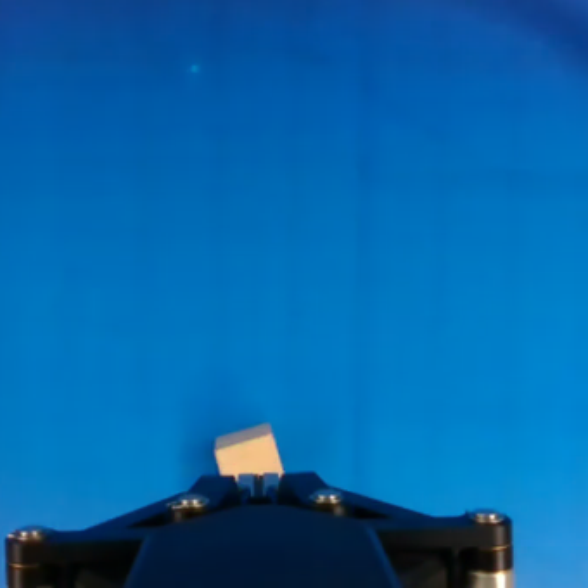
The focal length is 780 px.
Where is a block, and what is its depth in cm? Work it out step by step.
Position in the image: (248, 455)
Opposite edges: (219, 464), (275, 448)
Apparent size = sqrt((275 - 219)**2 + (464 - 448)**2) = 58 px
Real size ~ 3.0 cm
Distance from the camera = focal length * real size / apparent size = 780 * 3.0 / 58 = 40.3 cm
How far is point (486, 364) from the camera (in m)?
0.43
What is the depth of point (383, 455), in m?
0.43
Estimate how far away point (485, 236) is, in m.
0.43
